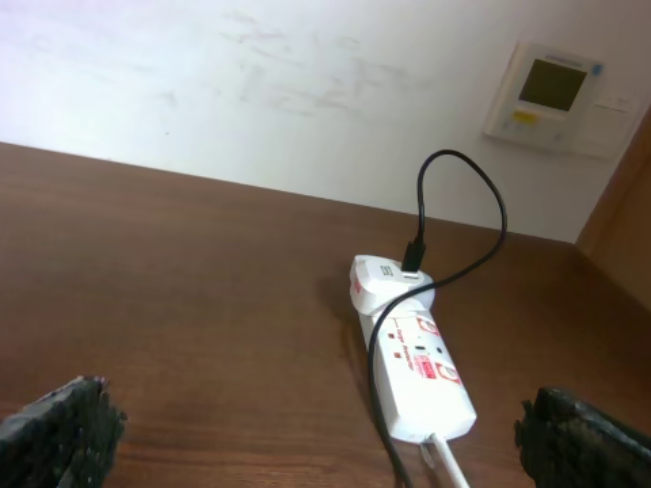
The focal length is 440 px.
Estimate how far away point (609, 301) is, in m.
0.58
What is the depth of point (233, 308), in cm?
38.4
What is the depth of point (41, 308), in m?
0.33
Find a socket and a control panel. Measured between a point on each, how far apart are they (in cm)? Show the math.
Socket: at (415, 358), depth ≈ 34.3 cm
Control panel: at (551, 95), depth ≈ 59.4 cm
Difference in the image plane ≈ 37.5 cm
Depth difference = 59.4 − 34.3 = 25.1 cm
Distance = √(difference in the image plane² + depth difference²) = √(37.5² + 25.1²) = 45.1 cm
